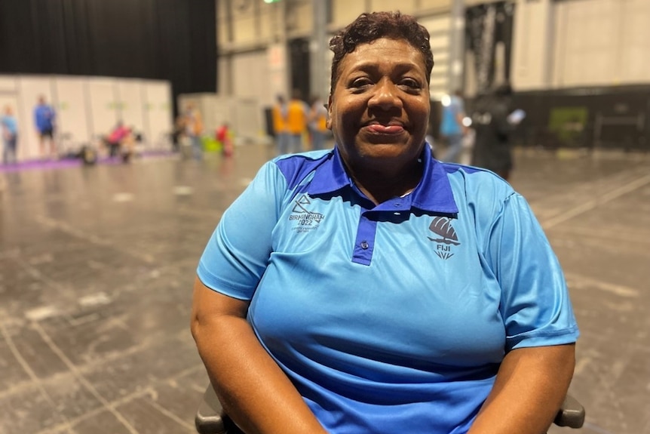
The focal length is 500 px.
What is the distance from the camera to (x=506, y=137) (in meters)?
5.45

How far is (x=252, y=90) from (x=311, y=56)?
15.7 feet

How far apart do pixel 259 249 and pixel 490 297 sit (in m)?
0.49

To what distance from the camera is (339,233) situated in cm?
106

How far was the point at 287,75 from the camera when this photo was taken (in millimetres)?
21234

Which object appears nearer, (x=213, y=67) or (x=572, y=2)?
(x=572, y=2)

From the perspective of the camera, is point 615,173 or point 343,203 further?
point 615,173

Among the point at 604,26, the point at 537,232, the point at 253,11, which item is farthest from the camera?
the point at 253,11

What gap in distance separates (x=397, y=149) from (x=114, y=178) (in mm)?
9711

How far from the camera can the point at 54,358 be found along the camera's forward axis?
2406 mm

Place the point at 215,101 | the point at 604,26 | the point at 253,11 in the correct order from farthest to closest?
1. the point at 253,11
2. the point at 215,101
3. the point at 604,26

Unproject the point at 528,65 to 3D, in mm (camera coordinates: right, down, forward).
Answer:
(6045, -4509, 14773)

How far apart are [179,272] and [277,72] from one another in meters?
19.0

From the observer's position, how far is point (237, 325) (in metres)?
1.06

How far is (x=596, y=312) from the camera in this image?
284 cm

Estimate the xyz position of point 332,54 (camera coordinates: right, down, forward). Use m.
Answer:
(0.02, -0.39, 1.20)

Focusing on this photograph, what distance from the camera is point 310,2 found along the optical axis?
1988 centimetres

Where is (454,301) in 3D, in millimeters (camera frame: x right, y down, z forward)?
(253, 165, 972)

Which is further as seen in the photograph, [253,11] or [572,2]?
[253,11]

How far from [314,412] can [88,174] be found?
10819mm

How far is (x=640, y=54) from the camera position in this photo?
1329 cm

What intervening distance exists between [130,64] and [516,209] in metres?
18.7

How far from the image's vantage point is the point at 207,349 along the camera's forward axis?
1046mm
